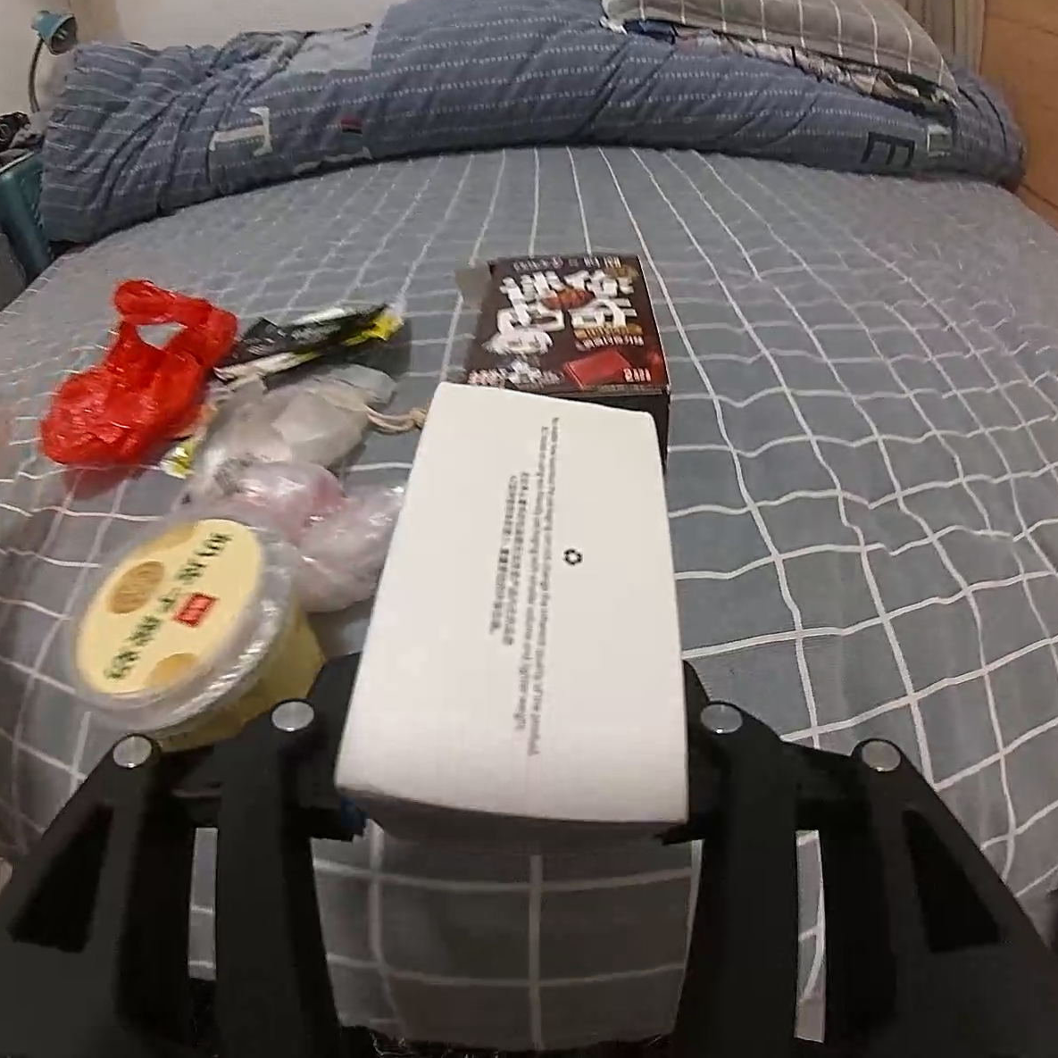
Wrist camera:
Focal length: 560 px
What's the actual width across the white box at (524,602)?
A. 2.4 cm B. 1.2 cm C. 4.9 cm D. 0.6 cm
C. 4.9 cm
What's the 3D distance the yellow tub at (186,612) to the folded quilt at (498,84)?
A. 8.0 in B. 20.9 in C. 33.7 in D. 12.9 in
C. 33.7 in
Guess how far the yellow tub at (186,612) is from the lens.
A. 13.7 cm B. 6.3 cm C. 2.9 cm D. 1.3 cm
A. 13.7 cm
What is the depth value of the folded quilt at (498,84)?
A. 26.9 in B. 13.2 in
A. 26.9 in
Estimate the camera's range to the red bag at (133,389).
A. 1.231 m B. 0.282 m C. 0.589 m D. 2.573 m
B. 0.282 m
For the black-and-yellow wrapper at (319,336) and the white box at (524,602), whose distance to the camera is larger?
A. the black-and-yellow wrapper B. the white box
A. the black-and-yellow wrapper
